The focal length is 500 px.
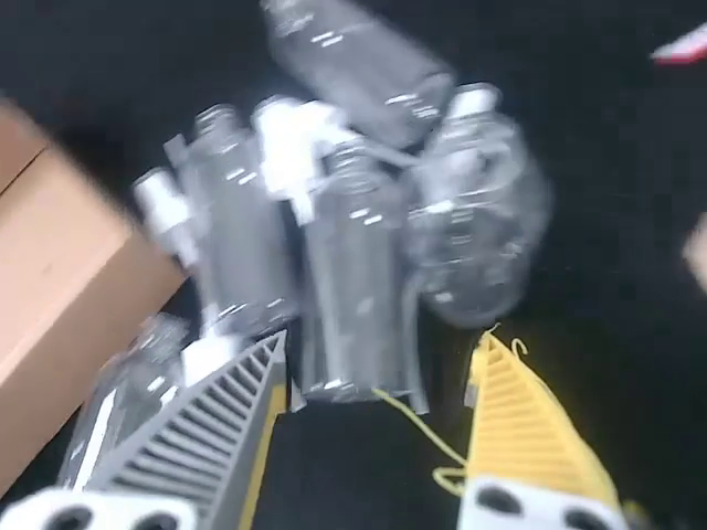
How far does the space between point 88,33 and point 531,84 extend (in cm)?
32.7

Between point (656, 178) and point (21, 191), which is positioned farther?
point (21, 191)

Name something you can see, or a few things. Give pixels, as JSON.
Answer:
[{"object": "box", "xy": [44, 298]}]

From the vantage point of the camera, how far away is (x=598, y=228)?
0.213 metres

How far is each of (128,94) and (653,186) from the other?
31.8 centimetres

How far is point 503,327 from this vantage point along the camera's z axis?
0.211 metres

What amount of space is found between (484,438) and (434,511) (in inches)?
5.14

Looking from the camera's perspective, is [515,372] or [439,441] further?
[439,441]

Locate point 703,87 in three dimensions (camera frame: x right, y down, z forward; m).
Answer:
(0.159, -0.075, 0.220)

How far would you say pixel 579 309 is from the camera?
204mm

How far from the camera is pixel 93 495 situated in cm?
7.3

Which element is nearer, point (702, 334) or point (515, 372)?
point (515, 372)

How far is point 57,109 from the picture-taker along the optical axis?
0.365 meters

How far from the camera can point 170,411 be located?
0.320ft

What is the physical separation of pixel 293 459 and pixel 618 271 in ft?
0.526

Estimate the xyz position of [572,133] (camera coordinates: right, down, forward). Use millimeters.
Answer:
(107, -58, 232)

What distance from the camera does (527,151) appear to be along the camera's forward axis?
0.234 metres

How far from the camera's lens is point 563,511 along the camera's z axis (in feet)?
0.235
